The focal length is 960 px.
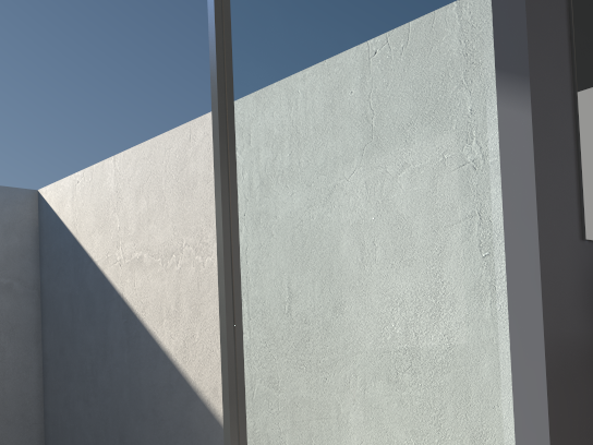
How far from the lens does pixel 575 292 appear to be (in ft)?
8.27

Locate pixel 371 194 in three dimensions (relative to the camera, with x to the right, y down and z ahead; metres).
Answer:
(0.17, -0.06, 2.25)

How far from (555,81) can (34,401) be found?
6.19 m

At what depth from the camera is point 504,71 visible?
2587 mm

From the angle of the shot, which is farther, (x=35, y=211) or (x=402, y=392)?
(x=35, y=211)

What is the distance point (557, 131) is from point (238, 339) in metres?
1.12

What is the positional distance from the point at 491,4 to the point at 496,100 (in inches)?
10.0

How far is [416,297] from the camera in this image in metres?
2.29

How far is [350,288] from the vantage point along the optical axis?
215 centimetres

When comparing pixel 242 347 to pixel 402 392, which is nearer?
pixel 242 347

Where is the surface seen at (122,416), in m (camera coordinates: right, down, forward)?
(-1.27, 1.41, 6.91)

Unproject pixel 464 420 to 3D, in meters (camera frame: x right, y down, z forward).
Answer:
(0.41, 0.48, 2.34)

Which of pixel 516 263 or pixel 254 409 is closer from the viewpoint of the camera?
pixel 254 409

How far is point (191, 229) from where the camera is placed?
646 centimetres

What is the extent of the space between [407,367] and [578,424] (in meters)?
0.53

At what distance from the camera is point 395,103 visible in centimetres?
235

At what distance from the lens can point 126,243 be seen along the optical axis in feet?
23.1

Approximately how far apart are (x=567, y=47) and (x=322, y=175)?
0.89 m

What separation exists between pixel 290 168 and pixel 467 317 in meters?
0.64

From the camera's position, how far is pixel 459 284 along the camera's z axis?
241 cm

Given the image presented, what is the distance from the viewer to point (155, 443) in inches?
258

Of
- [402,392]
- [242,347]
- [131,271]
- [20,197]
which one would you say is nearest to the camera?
[242,347]

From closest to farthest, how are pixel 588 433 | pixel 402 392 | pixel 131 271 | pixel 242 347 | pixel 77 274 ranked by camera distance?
pixel 242 347
pixel 402 392
pixel 588 433
pixel 131 271
pixel 77 274
